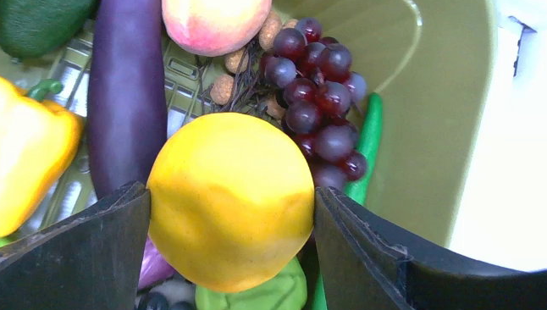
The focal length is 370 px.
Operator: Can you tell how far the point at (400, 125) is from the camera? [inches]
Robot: 9.4 in.
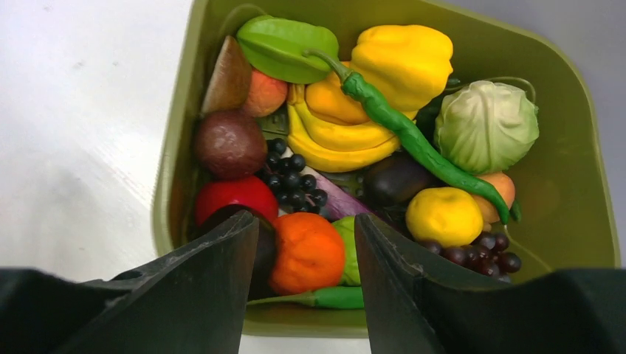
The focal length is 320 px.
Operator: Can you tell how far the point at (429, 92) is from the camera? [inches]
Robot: 11.2 in.
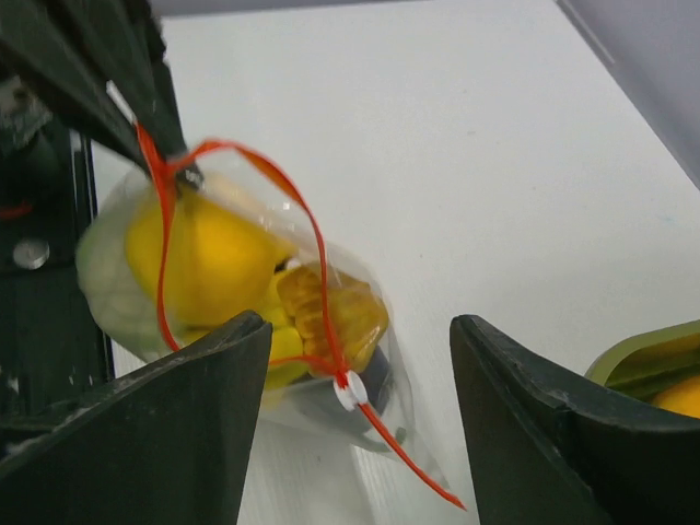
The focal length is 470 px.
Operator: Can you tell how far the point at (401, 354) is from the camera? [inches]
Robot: 17.3 in.
